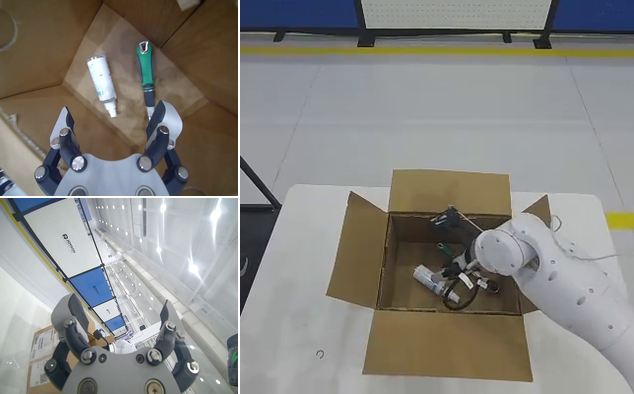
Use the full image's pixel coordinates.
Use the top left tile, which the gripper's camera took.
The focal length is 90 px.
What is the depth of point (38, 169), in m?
0.06
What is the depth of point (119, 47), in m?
0.18
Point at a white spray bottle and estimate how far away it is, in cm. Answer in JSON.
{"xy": [101, 79], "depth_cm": 17.9}
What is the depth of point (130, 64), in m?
0.19
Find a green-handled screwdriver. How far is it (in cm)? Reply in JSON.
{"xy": [145, 68], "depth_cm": 16.3}
